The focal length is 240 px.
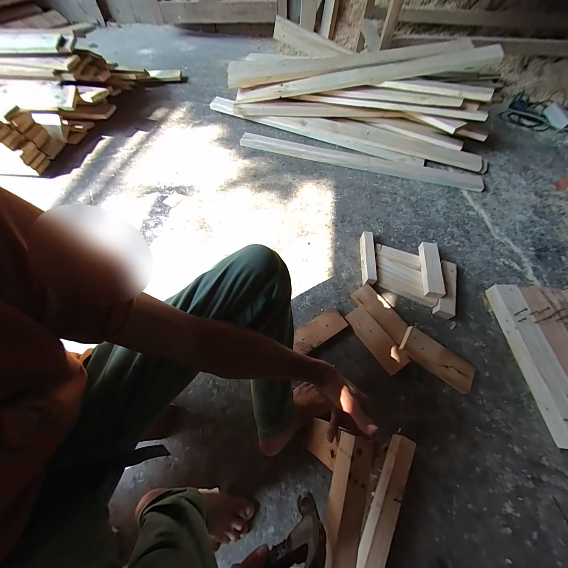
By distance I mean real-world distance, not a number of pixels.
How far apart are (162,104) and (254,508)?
189.6 cm

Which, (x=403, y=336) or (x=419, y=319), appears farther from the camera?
(x=419, y=319)

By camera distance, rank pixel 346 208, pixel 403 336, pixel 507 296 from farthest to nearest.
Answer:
1. pixel 346 208
2. pixel 507 296
3. pixel 403 336

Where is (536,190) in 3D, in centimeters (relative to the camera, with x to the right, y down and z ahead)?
(121.7, -45.1, 115.5)

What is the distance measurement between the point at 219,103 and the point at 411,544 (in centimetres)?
187.2

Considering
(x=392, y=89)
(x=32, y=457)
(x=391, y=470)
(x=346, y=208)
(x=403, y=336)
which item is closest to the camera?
(x=32, y=457)

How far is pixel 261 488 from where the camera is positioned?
1.763 feet

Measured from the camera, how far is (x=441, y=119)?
108.8 centimetres

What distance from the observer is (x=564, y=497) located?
566mm

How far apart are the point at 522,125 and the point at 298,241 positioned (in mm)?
1755

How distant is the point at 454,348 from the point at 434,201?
0.670 m

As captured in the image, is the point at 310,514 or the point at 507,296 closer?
the point at 310,514

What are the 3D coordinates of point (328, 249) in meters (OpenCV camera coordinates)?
(0.165, -0.126, 0.885)

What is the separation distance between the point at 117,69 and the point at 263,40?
136.0 cm

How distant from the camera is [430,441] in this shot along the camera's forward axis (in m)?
0.599

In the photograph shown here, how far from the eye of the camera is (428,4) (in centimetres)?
170.3

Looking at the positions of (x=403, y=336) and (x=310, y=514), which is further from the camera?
(x=403, y=336)

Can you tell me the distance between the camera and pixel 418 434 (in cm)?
60.6

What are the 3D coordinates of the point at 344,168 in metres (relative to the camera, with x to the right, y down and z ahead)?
(0.290, -0.554, 1.148)

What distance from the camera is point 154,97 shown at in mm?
1478

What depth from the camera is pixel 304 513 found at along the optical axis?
1.194ft

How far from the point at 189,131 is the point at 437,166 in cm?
129.0

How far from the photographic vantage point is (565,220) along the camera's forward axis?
104.8cm
